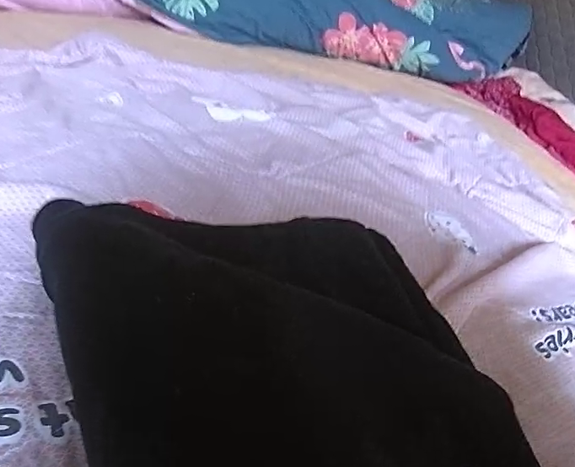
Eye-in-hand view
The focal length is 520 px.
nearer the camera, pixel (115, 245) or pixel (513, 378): pixel (115, 245)
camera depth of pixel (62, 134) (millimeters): 426
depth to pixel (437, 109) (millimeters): 835
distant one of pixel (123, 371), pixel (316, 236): pixel (316, 236)
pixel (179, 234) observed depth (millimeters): 287
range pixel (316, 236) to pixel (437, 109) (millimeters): 617
